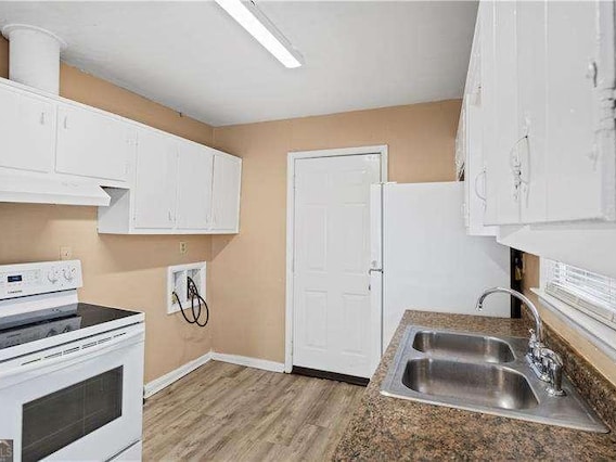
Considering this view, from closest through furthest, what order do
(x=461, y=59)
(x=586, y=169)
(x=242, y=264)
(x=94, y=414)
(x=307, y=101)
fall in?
(x=586, y=169)
(x=94, y=414)
(x=461, y=59)
(x=307, y=101)
(x=242, y=264)

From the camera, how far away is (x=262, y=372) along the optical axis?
12.0ft

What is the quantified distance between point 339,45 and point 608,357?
199cm

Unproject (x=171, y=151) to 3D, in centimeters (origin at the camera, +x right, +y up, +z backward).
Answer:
(-109, 64, -291)

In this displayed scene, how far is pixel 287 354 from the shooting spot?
3.66 m

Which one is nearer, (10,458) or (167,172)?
(10,458)

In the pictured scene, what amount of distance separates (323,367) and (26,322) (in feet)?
8.11

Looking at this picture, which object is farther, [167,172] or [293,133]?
[293,133]

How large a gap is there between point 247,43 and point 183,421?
2.63 metres

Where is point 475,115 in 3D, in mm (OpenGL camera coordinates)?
(730, 505, -1642)

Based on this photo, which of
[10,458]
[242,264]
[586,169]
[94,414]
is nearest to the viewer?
[586,169]

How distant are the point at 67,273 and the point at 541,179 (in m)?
2.56

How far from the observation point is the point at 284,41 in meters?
2.02

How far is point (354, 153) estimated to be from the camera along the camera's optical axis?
3.48 metres

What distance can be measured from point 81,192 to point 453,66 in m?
2.50

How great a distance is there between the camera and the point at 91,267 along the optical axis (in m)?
2.55

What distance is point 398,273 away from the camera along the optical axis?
2522 millimetres

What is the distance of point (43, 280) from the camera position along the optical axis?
2.14 m

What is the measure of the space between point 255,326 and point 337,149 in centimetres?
198

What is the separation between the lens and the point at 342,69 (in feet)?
8.49

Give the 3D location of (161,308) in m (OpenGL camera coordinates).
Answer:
(-1.30, -0.69, -3.20)

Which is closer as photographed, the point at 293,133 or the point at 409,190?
the point at 409,190

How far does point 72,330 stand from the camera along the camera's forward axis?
5.84ft
